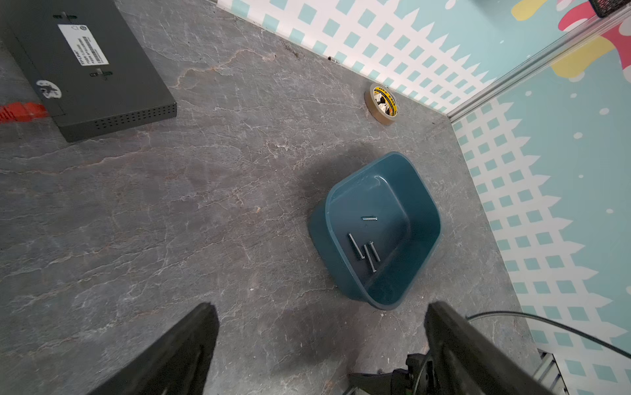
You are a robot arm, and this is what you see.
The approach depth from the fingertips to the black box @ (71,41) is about 18.8 centimeters.
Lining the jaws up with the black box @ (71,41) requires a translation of 23.9 centimeters left and 11.3 centimeters up.
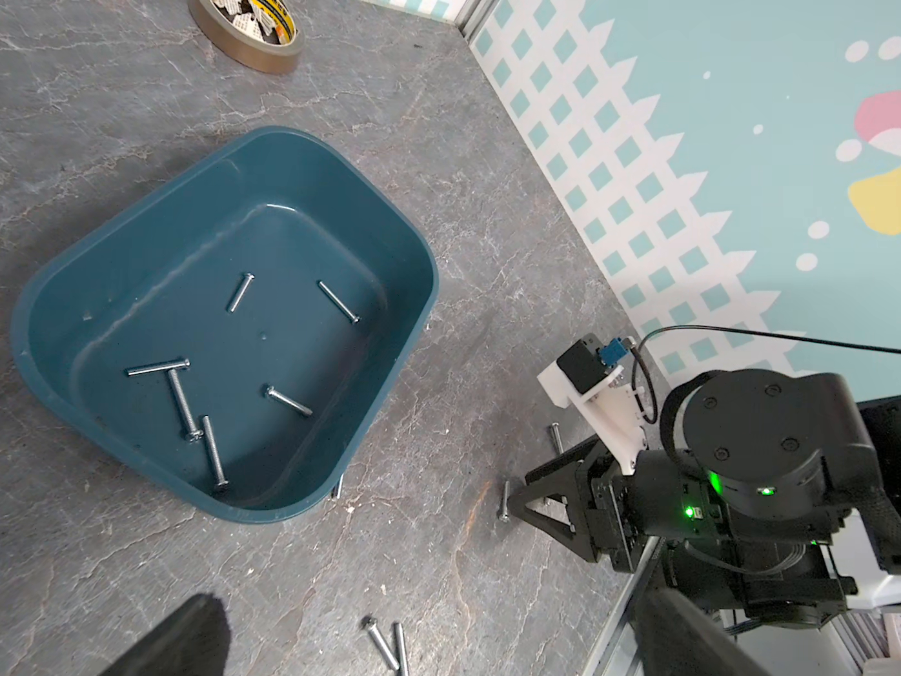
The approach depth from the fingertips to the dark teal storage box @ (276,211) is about 30.4 centimeters.
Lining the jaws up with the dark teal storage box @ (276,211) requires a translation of 12.0 centimeters left and 4.2 centimeters up.
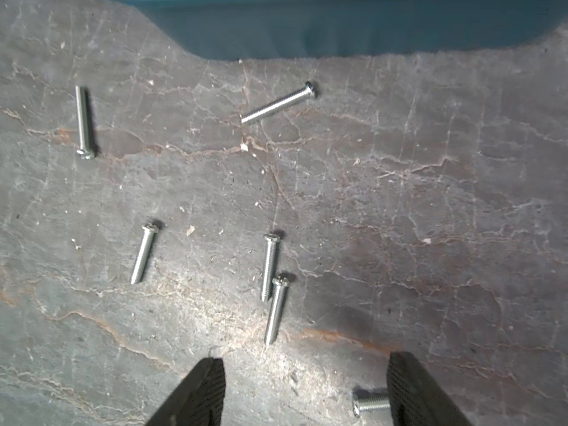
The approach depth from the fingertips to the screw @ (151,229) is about 8.3 centimeters.
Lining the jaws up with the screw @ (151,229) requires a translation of 9.0 centimeters left and 0.5 centimeters up.
